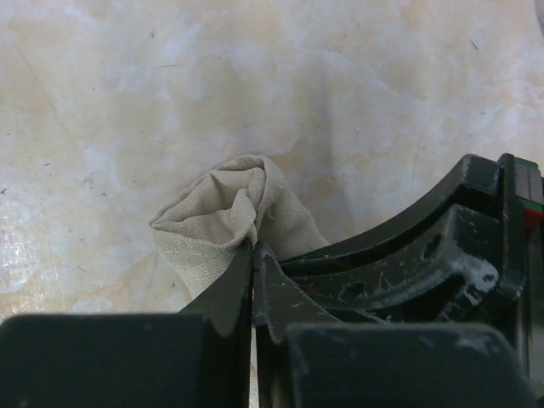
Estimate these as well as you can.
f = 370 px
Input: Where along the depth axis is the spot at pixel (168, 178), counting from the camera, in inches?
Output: 7.1
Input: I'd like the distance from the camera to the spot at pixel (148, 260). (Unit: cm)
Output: 18.3
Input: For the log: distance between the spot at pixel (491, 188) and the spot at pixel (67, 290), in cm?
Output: 18.3
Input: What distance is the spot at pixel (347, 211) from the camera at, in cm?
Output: 20.8
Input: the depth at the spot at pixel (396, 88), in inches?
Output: 8.2
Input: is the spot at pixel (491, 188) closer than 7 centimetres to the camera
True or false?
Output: false
